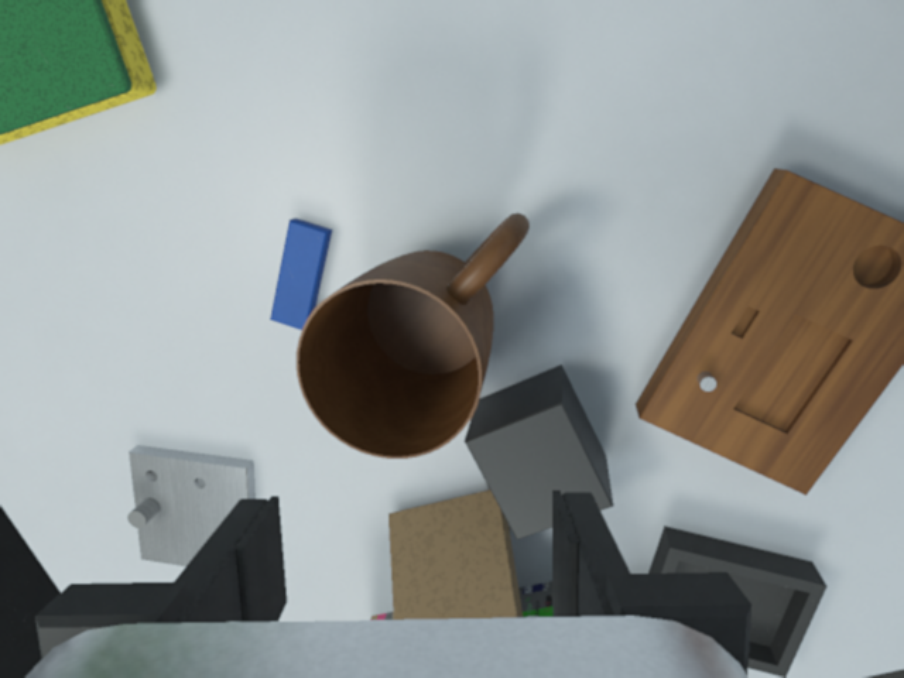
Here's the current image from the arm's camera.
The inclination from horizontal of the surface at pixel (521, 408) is 90 deg.
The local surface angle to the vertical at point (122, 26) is 1 deg.
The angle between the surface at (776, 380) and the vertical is 90 deg.
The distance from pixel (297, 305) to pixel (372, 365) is 48 mm.
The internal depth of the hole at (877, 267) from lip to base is 8 mm.
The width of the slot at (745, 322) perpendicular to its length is 6 mm.
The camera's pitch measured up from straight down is 20 deg.
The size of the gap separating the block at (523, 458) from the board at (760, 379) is 23 mm.
